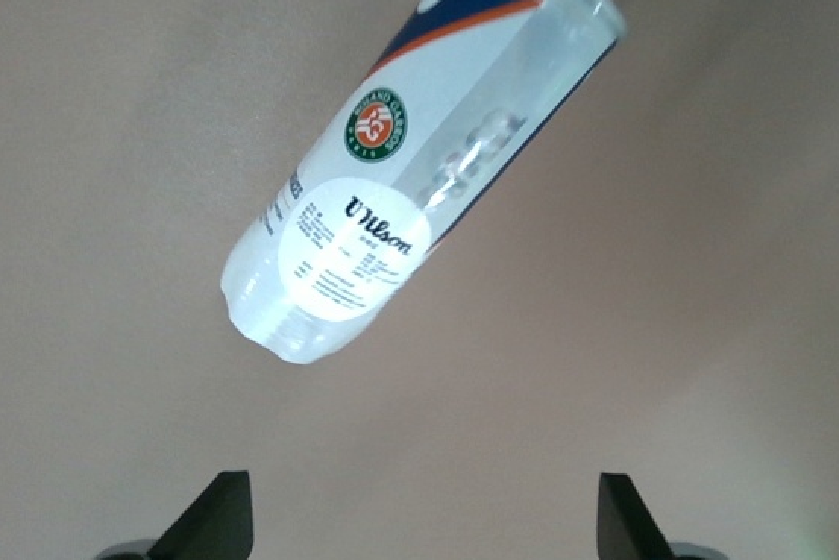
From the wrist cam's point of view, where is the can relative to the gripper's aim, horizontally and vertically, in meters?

left: 0.006m and up: 0.112m

